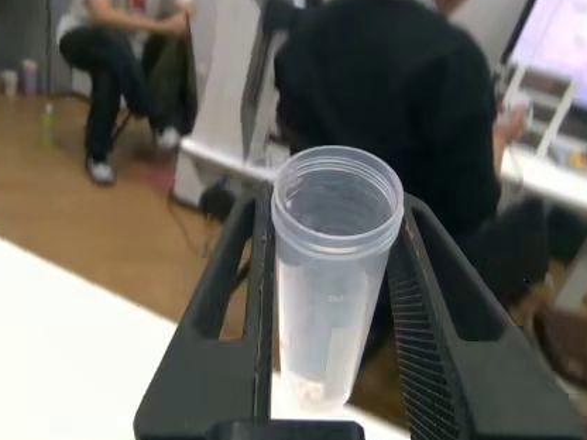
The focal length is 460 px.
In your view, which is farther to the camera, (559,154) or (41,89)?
(41,89)

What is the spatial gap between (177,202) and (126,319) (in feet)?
5.802

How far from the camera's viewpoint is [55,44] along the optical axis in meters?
2.948

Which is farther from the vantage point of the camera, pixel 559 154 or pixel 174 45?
pixel 174 45

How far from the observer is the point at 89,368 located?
15.24 inches

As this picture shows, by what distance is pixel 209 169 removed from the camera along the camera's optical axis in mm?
2045

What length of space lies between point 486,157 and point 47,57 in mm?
3023

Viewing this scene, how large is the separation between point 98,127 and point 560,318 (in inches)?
77.42

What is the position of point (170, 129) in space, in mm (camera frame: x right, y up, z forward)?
(-600, 442, 2233)

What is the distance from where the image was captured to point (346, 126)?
830 millimetres

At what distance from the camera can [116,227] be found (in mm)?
1868

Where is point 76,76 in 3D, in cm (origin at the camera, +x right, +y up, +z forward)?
(-146.7, 97.0, 309.8)

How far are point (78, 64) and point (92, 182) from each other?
1.790ft

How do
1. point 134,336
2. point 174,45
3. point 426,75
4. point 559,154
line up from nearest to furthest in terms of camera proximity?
point 134,336 < point 426,75 < point 559,154 < point 174,45

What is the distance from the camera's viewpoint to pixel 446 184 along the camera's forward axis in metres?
0.795

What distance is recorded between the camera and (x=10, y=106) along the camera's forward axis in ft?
8.974

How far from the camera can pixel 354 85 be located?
0.818 metres

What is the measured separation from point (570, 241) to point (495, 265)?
2116 millimetres

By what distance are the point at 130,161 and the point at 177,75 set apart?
1.709 feet

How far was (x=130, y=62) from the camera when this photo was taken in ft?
6.669

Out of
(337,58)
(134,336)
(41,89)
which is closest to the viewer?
(134,336)

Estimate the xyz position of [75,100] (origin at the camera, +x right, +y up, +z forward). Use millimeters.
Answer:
(-1464, 801, 3073)
